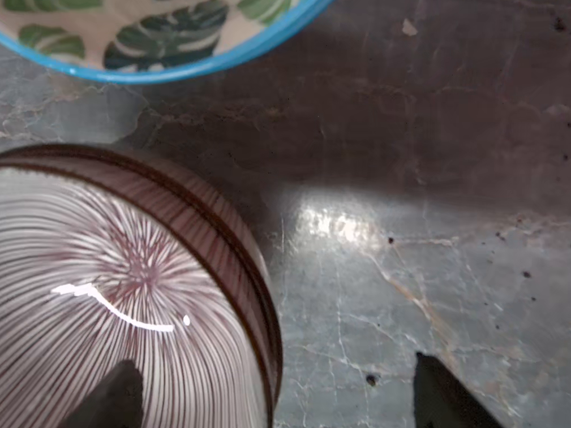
Q1. Please tell me the depth of the surface at column 485, row 35 as seen from the camera. [centimetres]
A1. 13.0 centimetres.

Q2. the depth at the surface at column 137, row 225 (centimetres)?
A2. 13.5 centimetres.

Q3. How far is the surface at column 28, row 272 from where the picture was taken (centimetres)?
A3. 13.5 centimetres.

